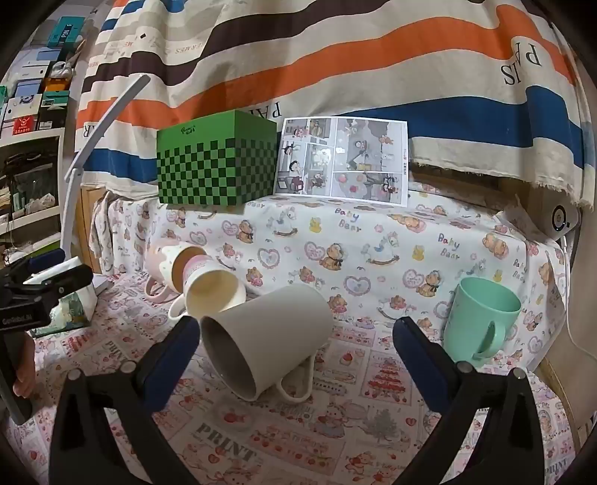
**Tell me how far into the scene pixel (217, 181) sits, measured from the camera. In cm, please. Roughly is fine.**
29 cm

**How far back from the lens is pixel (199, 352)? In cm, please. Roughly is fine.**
22 cm

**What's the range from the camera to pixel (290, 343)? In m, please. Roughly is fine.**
0.18 m

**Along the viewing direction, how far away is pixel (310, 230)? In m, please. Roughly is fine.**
0.29 m

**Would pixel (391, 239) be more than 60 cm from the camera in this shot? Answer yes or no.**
no

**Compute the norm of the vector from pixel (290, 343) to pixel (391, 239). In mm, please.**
167 mm

